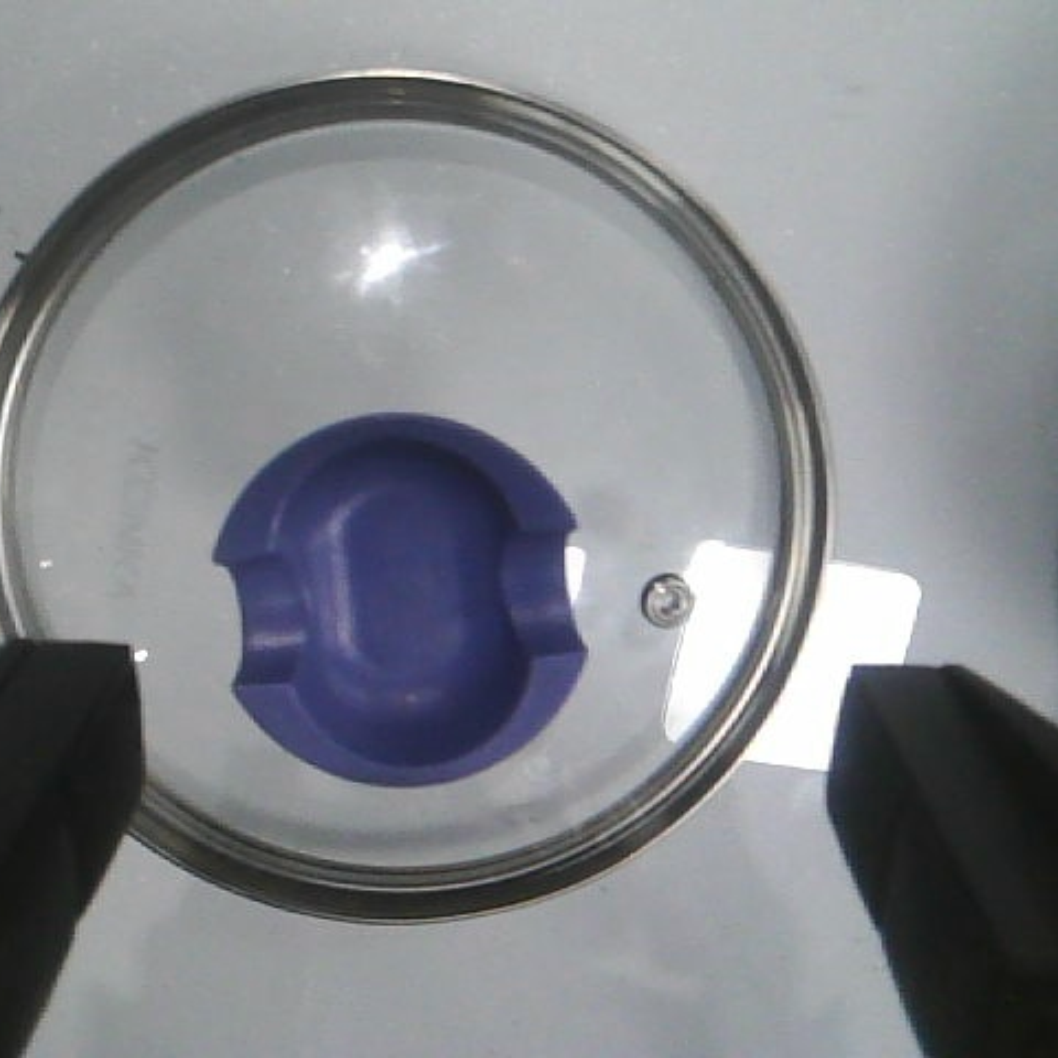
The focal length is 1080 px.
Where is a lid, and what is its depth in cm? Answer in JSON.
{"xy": [545, 516], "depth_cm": 16.5}
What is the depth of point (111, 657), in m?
0.106
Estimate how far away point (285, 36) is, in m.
0.200
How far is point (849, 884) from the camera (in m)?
0.247
